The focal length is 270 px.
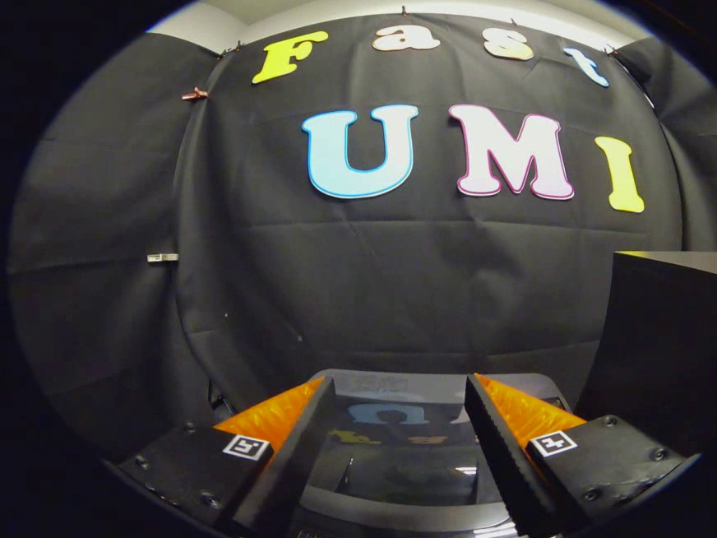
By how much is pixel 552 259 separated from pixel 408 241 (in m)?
0.396

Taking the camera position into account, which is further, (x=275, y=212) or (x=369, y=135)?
(x=275, y=212)

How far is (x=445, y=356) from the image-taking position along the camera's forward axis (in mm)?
660

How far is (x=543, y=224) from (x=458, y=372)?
518 mm

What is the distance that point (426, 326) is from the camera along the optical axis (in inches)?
26.11

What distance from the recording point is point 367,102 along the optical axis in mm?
636

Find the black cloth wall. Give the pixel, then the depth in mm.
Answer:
(395, 280), 669 mm

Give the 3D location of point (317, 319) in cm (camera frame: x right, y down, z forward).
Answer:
(-11.4, 15.7, 72.1)

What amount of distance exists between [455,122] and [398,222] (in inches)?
14.27

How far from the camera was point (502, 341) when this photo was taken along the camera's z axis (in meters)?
0.622

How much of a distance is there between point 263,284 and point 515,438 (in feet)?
2.491

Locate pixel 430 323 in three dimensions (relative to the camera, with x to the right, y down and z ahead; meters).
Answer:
(0.182, 0.162, 0.660)

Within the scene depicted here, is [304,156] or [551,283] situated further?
[304,156]

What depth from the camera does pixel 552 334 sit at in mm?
589

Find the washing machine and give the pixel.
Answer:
[403,493]

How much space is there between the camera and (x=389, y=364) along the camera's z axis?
69.4 centimetres

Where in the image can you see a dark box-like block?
(678, 337)

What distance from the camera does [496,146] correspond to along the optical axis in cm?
57.8

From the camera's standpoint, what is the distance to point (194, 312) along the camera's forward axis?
0.802 m

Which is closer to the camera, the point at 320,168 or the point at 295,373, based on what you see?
the point at 320,168
